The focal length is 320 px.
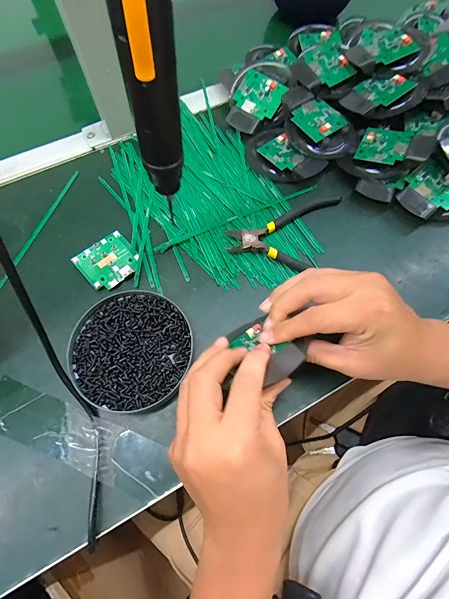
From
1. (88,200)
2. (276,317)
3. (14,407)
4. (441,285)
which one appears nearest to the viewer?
(276,317)

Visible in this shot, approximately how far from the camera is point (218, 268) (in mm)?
351

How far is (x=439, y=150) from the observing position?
0.364 m

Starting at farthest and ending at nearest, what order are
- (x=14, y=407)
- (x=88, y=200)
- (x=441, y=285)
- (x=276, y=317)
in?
(x=88, y=200), (x=441, y=285), (x=14, y=407), (x=276, y=317)

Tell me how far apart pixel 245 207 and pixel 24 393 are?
301 millimetres

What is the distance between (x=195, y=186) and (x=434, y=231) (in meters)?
0.286

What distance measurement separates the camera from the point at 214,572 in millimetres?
226

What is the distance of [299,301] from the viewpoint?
0.844 ft

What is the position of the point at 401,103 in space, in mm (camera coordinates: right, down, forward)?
(225, -249, 409)

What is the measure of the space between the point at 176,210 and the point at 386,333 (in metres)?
0.261

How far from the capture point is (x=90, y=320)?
1.031 feet

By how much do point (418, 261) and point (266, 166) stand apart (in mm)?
210

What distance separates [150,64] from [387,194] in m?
0.304

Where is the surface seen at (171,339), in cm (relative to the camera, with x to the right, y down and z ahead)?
(-5.0, 3.8, 30.6)

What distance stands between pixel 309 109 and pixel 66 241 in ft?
1.105

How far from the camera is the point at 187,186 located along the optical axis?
1.283 feet

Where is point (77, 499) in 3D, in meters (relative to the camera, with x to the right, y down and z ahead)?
(-0.122, 0.166, 0.267)

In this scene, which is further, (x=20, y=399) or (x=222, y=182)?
(x=222, y=182)

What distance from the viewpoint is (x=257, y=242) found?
35.0 cm

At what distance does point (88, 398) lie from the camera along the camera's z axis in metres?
0.282

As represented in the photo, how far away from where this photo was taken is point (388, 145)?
1.253 feet

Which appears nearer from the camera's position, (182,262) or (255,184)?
(182,262)

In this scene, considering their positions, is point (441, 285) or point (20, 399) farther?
point (441, 285)
